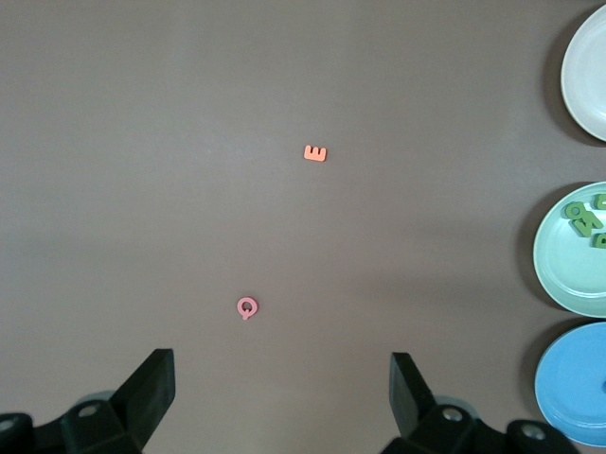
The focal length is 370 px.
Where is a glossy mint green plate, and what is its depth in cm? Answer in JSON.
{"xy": [569, 262], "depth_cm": 54.2}
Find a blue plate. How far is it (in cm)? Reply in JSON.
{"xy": [571, 373], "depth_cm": 55.8}
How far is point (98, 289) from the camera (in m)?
0.628
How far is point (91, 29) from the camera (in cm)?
57.4
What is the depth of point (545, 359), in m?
0.554
